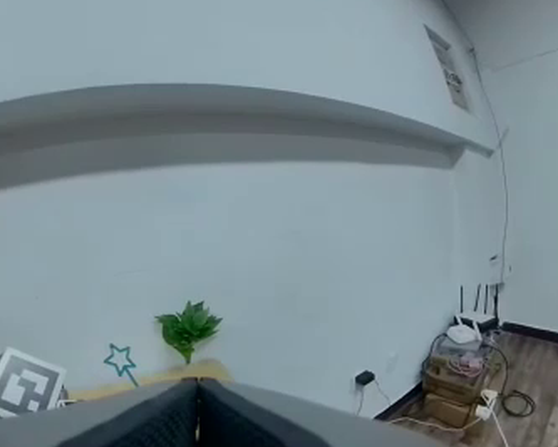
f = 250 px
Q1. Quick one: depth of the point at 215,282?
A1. 73.6 centimetres.

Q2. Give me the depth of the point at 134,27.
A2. 49.2 centimetres.

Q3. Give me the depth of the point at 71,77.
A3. 40.3 centimetres.

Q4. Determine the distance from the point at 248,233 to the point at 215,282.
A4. 18.9 centimetres.

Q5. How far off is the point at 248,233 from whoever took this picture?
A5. 81.1 centimetres.

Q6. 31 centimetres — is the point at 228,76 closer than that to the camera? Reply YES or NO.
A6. NO.

